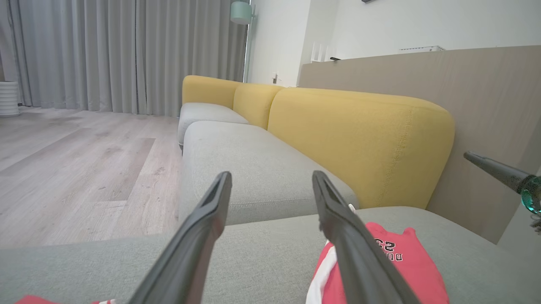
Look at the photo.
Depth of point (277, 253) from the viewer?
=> around 0.3 m
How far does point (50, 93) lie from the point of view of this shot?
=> around 2.5 m
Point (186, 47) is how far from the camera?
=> around 2.9 m
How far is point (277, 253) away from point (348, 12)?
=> around 1.9 m
